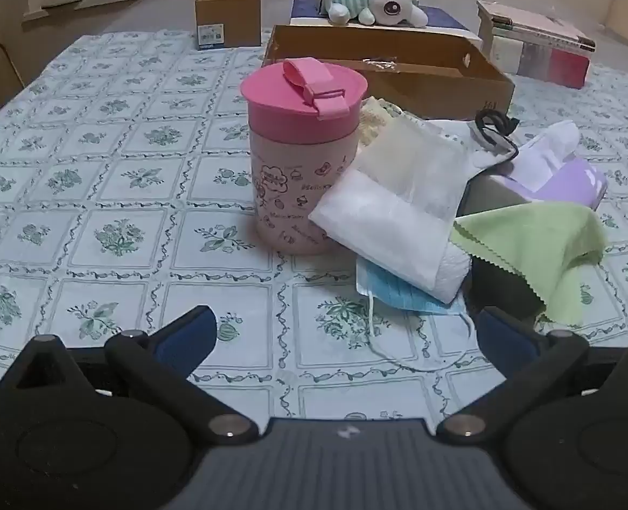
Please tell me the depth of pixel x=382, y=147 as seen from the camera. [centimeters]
31.1 centimeters
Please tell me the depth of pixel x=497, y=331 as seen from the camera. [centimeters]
11.4 centimeters
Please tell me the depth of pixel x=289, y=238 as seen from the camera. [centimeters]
32.6 centimeters
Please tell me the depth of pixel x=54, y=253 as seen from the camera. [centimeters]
31.5 centimeters
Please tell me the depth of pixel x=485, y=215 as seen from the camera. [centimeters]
28.2 centimeters
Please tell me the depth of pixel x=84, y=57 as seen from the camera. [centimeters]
62.8 centimeters
